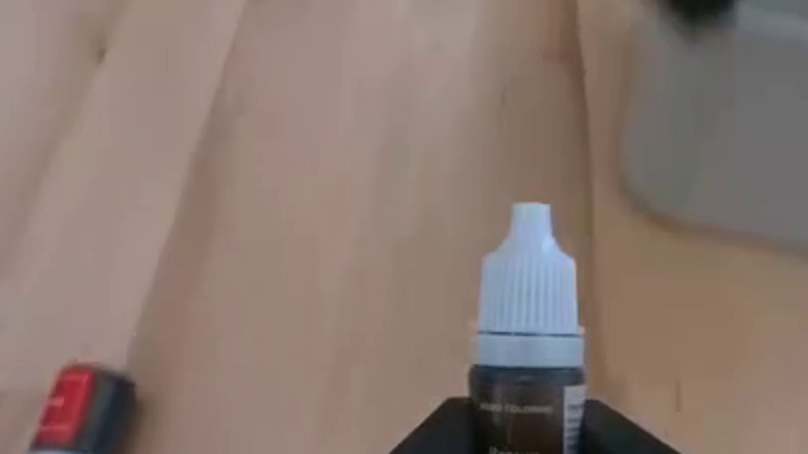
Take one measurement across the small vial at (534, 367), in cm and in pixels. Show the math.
Physical span ~ 1.6 cm
Edges: (473, 367), (583, 367)
Span in the image = 583 - 473 = 110 px
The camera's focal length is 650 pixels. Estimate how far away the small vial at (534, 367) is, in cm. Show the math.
Distance = focal length * physical span / span in the image = 650 * 1.6 / 110 = 9.5 cm
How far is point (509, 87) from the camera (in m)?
0.251
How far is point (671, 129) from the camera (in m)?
0.189
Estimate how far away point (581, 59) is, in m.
0.261
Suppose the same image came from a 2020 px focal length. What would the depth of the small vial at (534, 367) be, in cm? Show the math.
Distance = focal length * physical span / span in the image = 2020 * 1.6 / 110 = 29.4 cm
